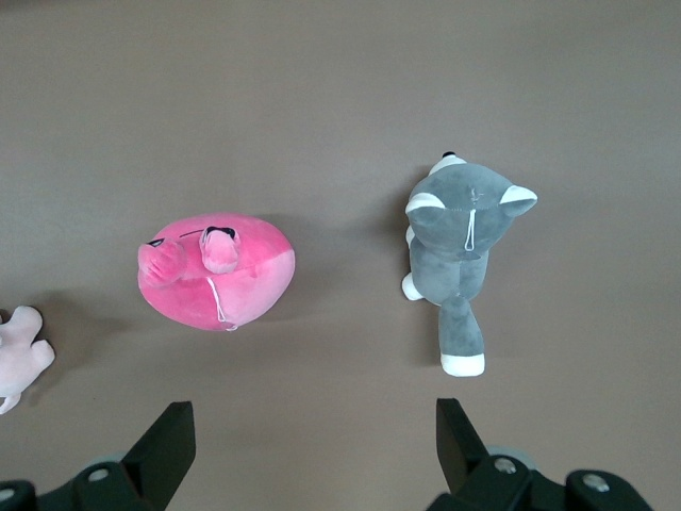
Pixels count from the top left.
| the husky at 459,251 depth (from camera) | 47.1 centimeters. |
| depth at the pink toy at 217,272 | 41.3 centimeters. |
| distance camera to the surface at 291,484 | 62.8 centimeters. |
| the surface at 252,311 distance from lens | 49.3 centimeters. |
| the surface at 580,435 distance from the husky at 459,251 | 39.5 centimeters. |
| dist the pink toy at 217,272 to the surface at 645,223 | 60.3 centimeters. |
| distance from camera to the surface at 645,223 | 59.9 centimeters. |
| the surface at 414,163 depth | 58.7 centimeters. |
